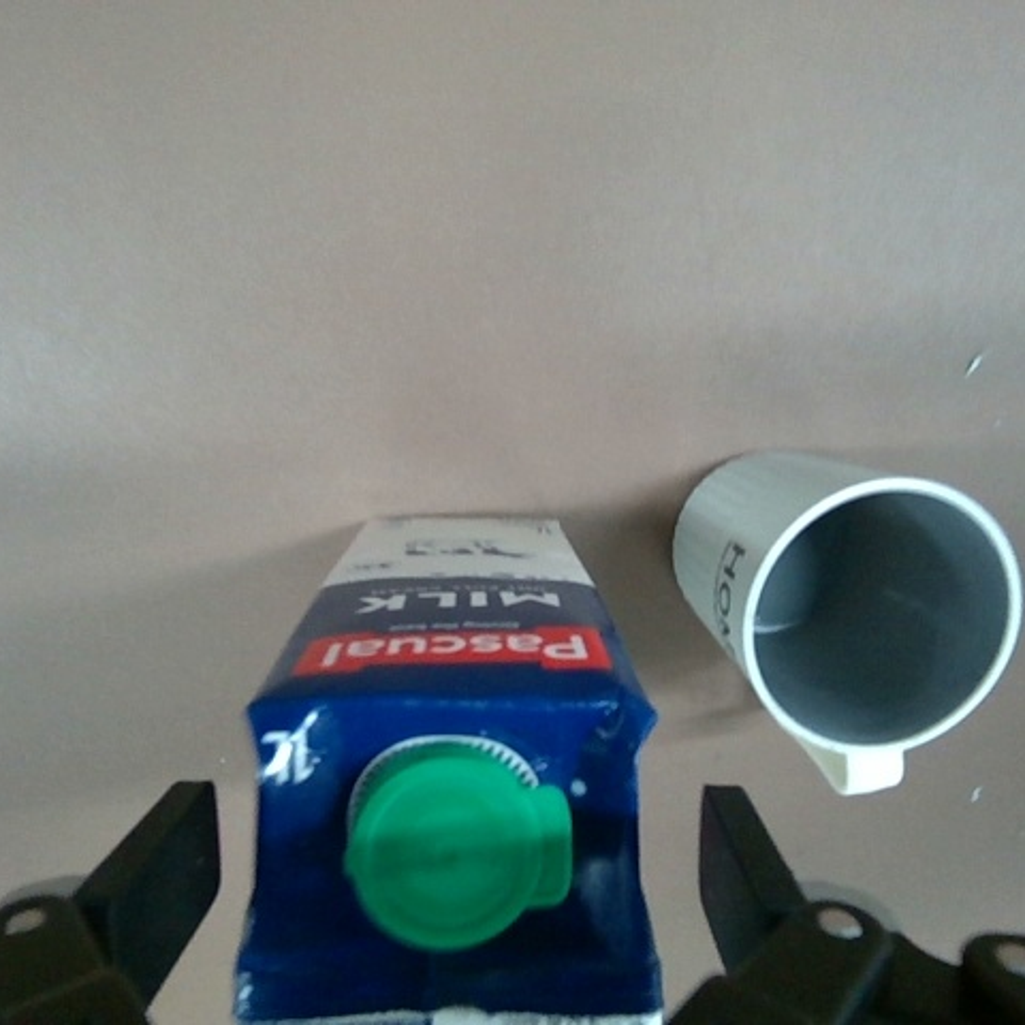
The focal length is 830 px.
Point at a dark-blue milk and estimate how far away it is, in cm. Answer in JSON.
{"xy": [443, 684], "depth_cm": 14.3}
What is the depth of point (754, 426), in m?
0.32
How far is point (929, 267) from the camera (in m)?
0.31
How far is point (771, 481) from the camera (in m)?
0.27
